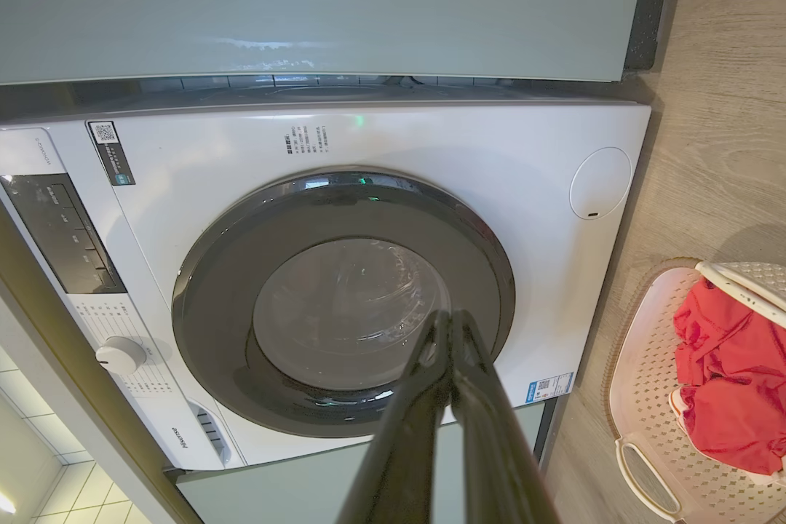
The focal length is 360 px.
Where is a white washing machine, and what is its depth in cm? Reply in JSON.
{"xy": [255, 224], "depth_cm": 41.3}
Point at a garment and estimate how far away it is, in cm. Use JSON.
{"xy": [763, 397], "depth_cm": 36.2}
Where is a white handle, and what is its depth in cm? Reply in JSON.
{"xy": [750, 293], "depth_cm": 28.4}
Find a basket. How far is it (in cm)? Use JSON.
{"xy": [728, 488], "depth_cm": 40.4}
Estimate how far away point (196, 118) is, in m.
0.39
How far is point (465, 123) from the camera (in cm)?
45.7
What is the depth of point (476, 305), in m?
0.56
